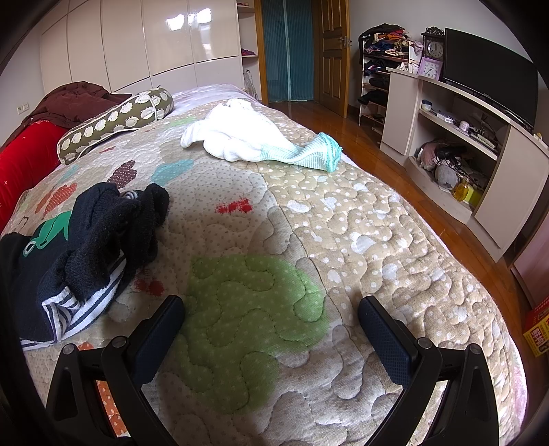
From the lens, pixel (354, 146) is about 145 cm away.
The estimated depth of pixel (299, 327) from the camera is 10 cm.
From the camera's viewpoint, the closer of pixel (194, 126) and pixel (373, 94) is pixel (194, 126).
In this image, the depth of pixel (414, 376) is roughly 5 cm.
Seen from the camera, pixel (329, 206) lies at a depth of 15 cm.
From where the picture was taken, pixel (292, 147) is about 19 cm away.
